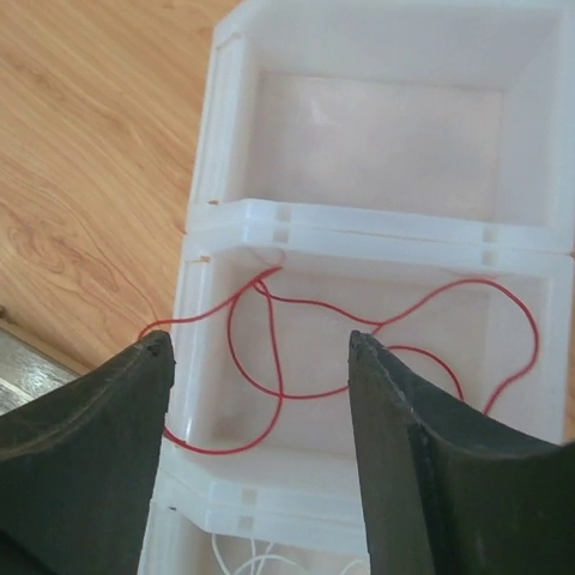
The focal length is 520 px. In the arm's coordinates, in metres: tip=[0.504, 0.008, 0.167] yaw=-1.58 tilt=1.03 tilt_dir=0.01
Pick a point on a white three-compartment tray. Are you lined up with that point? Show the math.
White three-compartment tray: pixel (383, 179)
Going straight down, the gripper lands at: (277, 354)
Gap right in the picture ≈ 0.064 m
Gap up in the picture ≈ 0.102 m
Picture right, in the arm's axes = (cos(yaw), sin(yaw)) = (cos(-1.58), sin(-1.58)) = (-0.009, -1.000)
Picture up, in the arm's axes = (-sin(yaw), cos(yaw)) = (1.000, -0.009)
Move = gap right * picture right + gap up * picture up = 0.064 * (-0.009, -1.000) + 0.102 * (1.000, -0.009) = (0.101, -0.065) m
New position = tip + move = (0.504, 0.008) + (0.101, -0.065) = (0.605, -0.057) m
Distance to move = sqrt(0.101^2 + (-0.065)^2) = 0.120 m
Lined up (within 0.02 m)? 0.120 >= 0.02, so no
